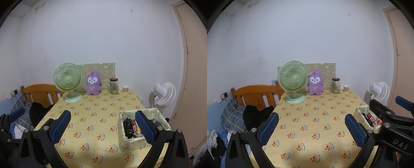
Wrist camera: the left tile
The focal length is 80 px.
The photo places the table at x=98, y=103 at a depth of 0.60 m.
Along the camera's viewing axis, the patterned fabric box at x=135, y=143 is 0.20 m out.
Of the two, the green desk fan at x=67, y=80 and the purple plush toy at x=93, y=83, the one nearest the camera is the green desk fan.
